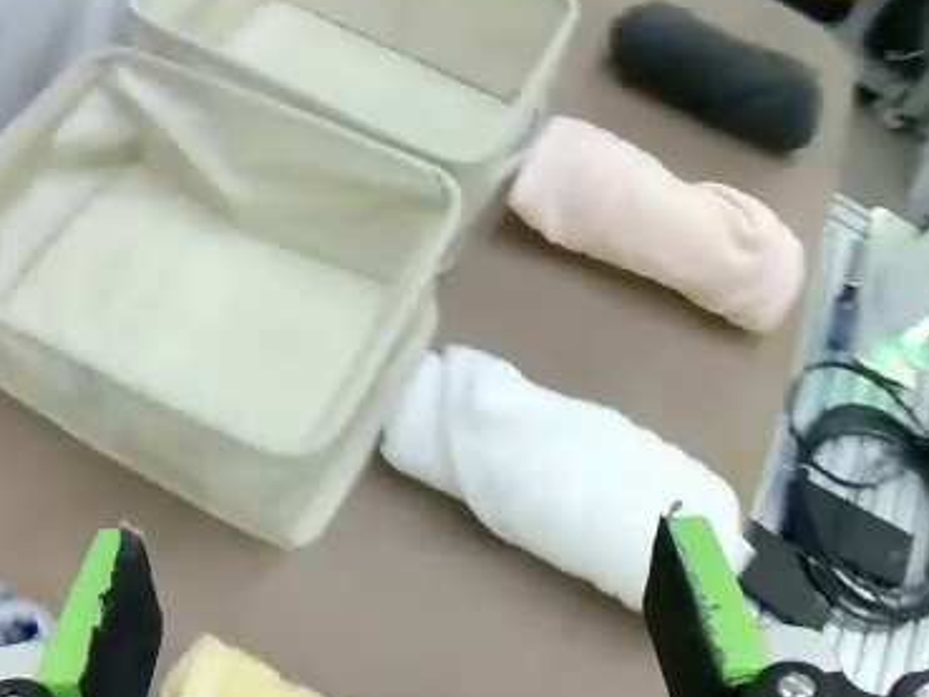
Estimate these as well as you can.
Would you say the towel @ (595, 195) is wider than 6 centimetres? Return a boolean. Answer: True
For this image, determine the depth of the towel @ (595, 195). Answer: 65.5 centimetres.
